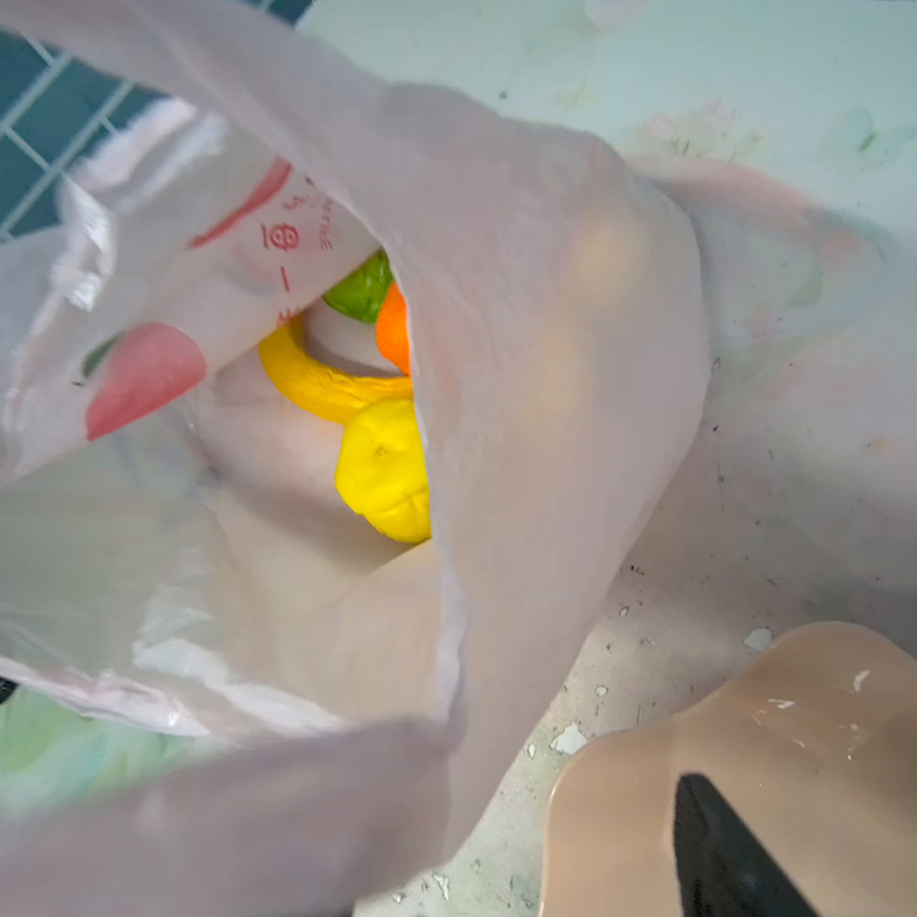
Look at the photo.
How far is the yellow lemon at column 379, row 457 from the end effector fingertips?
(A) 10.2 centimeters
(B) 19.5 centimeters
(B)
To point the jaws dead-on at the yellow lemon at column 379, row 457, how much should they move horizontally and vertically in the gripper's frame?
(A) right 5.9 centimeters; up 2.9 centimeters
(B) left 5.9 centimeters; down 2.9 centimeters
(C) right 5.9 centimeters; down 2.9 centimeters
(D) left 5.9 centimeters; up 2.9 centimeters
(B)
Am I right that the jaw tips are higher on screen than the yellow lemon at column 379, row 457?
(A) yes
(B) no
(B)
